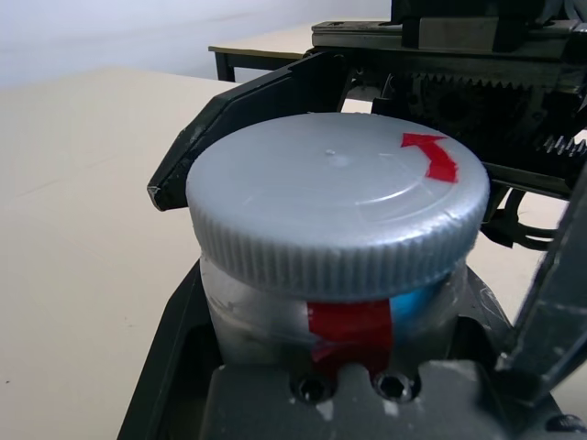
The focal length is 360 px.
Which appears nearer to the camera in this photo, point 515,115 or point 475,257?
point 515,115

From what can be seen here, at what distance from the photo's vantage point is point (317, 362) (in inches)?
2.75

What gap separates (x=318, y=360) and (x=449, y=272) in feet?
0.10

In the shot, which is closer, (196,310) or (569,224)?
(569,224)

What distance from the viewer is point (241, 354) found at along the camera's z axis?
7.8cm

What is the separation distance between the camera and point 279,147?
0.08 meters

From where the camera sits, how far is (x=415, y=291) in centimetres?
6.7

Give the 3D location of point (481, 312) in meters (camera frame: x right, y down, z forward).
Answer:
(0.040, 0.019, 0.079)

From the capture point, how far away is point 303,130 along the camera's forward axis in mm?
90

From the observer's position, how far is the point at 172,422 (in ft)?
0.22

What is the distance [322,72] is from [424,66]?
36 mm

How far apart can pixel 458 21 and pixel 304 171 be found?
0.07m

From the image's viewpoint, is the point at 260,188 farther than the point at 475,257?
No

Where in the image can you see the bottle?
(351, 323)

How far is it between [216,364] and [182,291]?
20 millimetres

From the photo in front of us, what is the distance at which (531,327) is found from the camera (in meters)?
0.06

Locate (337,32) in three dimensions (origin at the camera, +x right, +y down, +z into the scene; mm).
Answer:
(15, -66, 125)

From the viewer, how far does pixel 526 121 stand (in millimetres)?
106
